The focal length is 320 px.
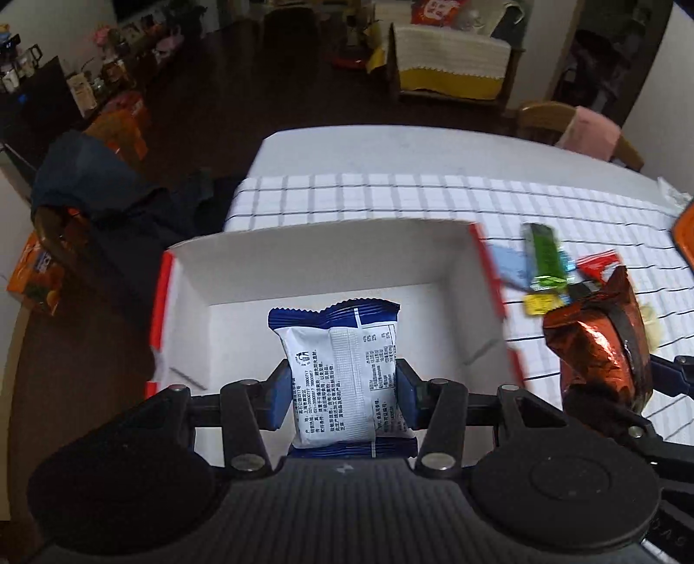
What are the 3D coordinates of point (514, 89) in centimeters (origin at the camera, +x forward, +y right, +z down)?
(162.8, 111.7, -132.3)

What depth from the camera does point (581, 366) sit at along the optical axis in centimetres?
12.8

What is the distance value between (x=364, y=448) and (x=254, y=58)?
308.7 cm

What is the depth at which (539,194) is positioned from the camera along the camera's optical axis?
0.45m

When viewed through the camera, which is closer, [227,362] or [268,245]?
[268,245]

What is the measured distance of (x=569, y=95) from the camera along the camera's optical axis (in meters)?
2.27

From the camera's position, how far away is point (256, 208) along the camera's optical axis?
16.39 inches

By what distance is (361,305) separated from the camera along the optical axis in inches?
5.70

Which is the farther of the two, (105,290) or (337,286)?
(105,290)

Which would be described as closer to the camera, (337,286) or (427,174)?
(337,286)

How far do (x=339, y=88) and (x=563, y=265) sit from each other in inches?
80.46

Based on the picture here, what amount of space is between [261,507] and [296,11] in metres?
3.69

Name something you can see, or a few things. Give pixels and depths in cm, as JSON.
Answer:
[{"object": "white box", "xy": [329, 256], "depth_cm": 30.0}, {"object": "blue-and-white packet", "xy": [342, 372], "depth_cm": 13.7}]

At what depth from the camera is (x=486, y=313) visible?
0.26 m

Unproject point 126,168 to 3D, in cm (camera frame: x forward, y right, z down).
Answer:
(61.0, -52.0, -29.0)

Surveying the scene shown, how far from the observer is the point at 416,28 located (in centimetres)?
129.5

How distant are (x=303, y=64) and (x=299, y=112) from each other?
32.51 inches

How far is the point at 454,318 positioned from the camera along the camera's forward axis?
33.8 centimetres
